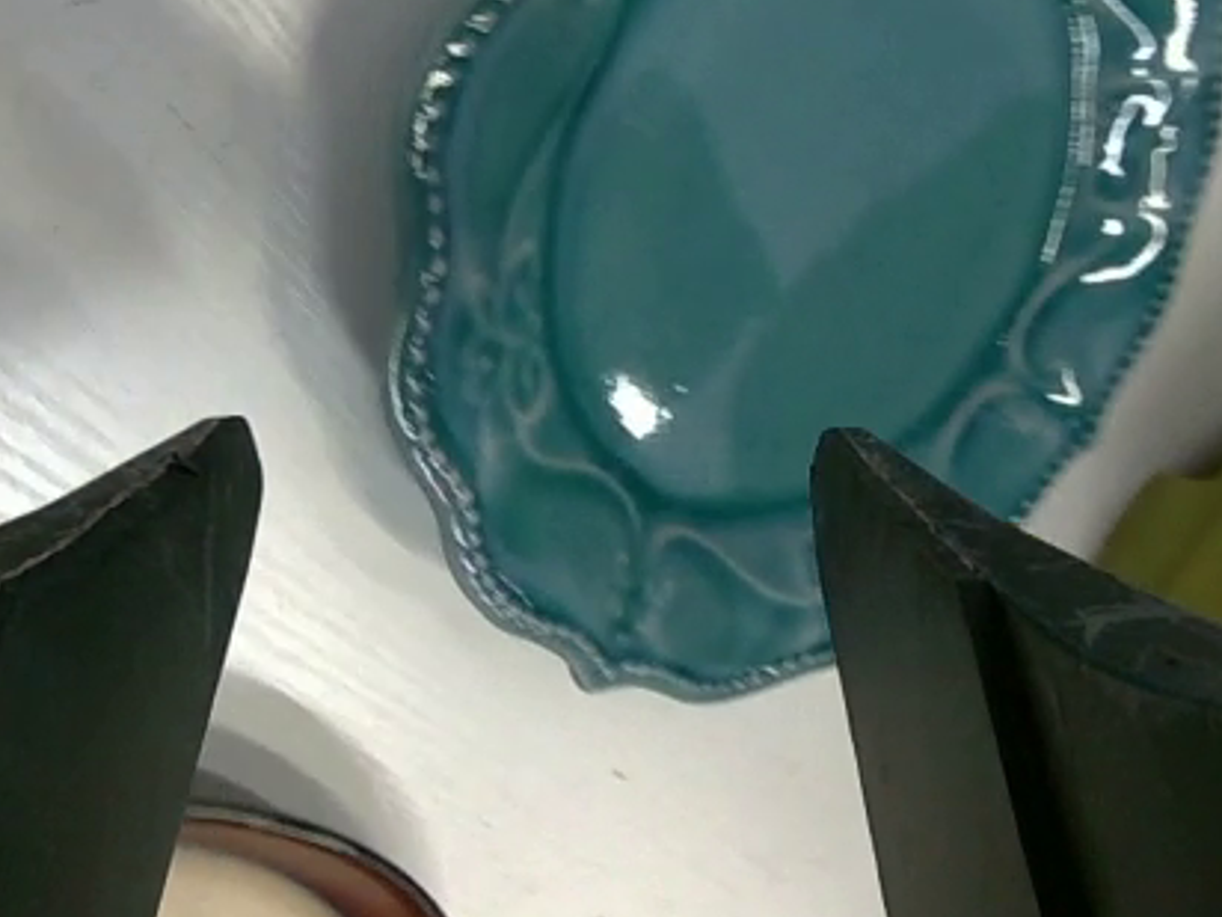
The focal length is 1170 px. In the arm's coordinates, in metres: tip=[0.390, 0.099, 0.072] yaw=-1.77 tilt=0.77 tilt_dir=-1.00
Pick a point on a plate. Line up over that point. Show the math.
Plate: at (814, 129)
Where the gripper would land: (410, 364)
Error right in the picture ~ 0.095 m
Error up in the picture ~ 0.021 m
Picture right, in the arm's axes = (cos(yaw), sin(yaw)) = (cos(-1.77), sin(-1.77)) = (-0.198, -0.980)
Picture up, in the arm's axes = (-sin(yaw), cos(yaw)) = (0.980, -0.198)
Move = error right * picture right + error up * picture up = 0.095 * (-0.198, -0.980) + 0.021 * (0.980, -0.198) = (0.002, -0.097) m
Goal = tip + move = (0.390, 0.099) + (0.002, -0.097) = (0.392, 0.002) m
Distance to move = sqrt(0.002**2 + (-0.097)**2) = 0.097 m
Lined up before moving (within 0.02 m)? 0.097 >= 0.02, so no
